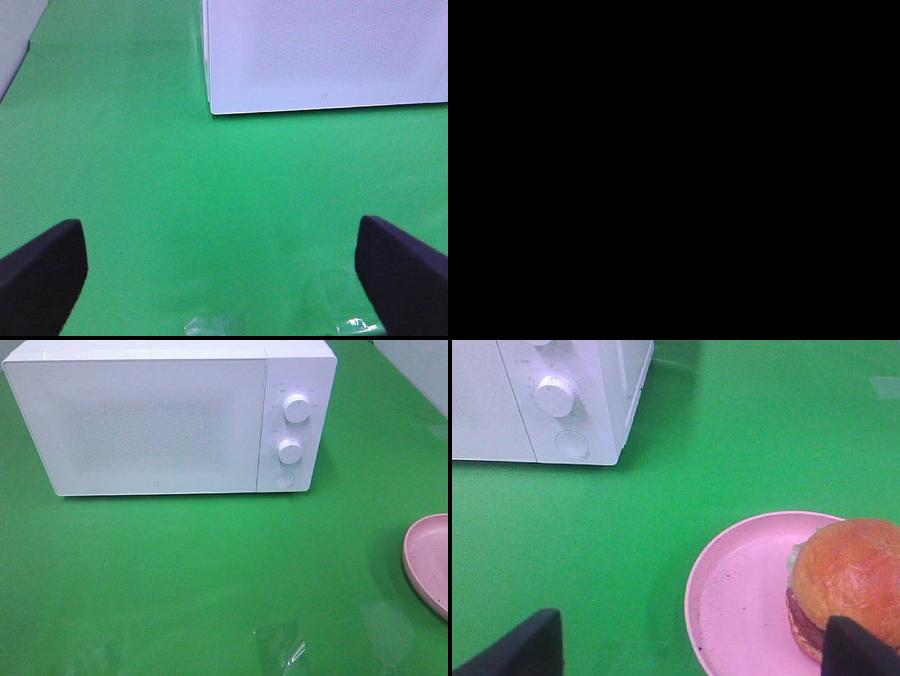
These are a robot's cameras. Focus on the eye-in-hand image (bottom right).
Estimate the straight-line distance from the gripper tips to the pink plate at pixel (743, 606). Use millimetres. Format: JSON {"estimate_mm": 288}
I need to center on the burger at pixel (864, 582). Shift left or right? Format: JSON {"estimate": "right"}
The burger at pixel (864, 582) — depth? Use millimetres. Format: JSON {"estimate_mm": 289}
